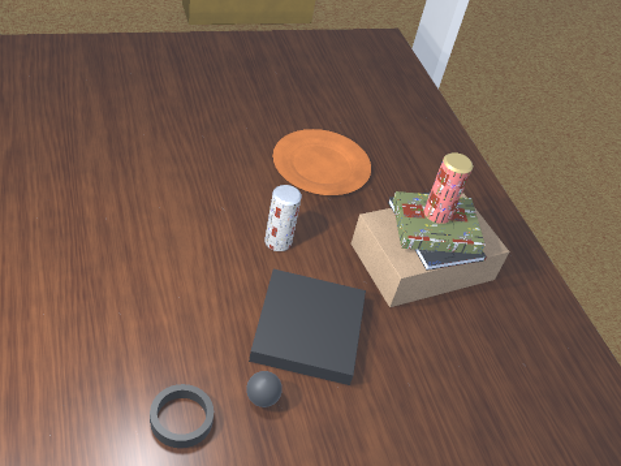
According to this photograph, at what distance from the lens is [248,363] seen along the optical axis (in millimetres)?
1218

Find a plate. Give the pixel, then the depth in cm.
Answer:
(322,162), 160.7 cm

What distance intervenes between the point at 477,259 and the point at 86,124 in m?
0.877

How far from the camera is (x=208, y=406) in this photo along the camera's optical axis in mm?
1124

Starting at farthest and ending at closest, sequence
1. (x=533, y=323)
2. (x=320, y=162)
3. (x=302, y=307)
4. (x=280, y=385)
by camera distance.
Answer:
(x=320, y=162), (x=533, y=323), (x=302, y=307), (x=280, y=385)

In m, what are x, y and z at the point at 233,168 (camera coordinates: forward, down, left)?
(1.551, -0.138, 0.165)

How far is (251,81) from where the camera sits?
1.782m

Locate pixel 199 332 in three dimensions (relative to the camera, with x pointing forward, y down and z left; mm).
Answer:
(1246, 172, 191)

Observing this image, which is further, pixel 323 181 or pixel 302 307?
pixel 323 181

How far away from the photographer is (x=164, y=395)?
3.692ft

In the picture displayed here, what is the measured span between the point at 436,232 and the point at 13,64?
1.060 metres

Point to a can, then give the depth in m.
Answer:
[283, 218], 1.335 m

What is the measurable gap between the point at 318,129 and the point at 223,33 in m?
0.453

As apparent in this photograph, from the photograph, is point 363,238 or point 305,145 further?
point 305,145

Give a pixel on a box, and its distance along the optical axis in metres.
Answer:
[434,233], 1.330 metres

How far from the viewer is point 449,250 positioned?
4.390 ft

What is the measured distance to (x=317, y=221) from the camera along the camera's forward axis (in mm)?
1480

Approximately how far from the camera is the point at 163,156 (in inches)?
60.65

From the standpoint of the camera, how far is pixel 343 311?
128.7 centimetres

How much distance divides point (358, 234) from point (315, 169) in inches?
9.37
